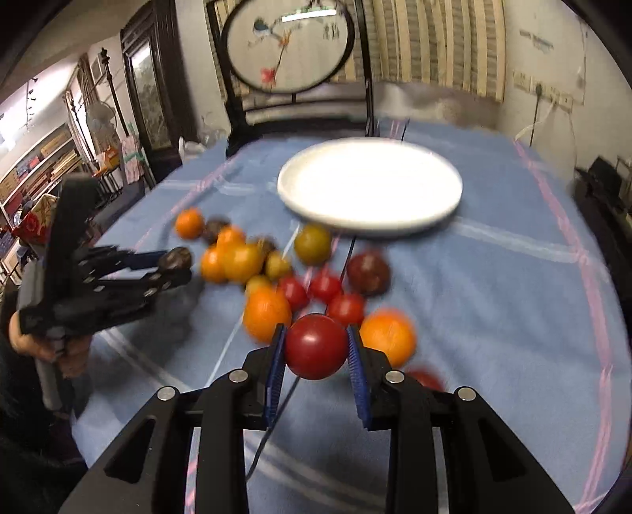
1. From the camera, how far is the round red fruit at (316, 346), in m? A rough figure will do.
0.10
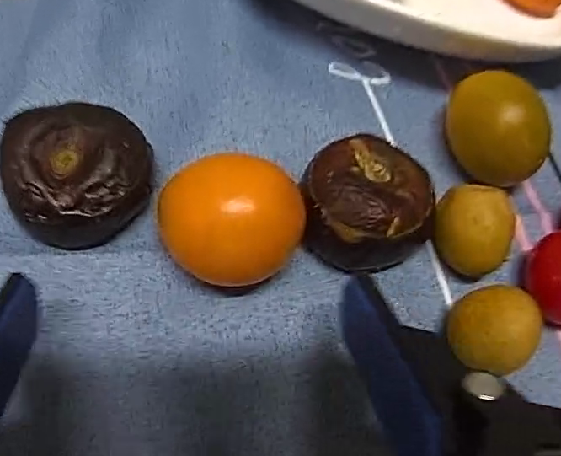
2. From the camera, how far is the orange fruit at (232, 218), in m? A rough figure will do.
0.12
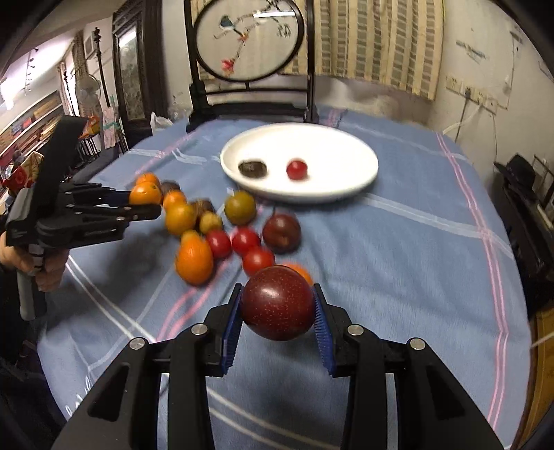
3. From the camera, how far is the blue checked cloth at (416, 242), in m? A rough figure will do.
0.22
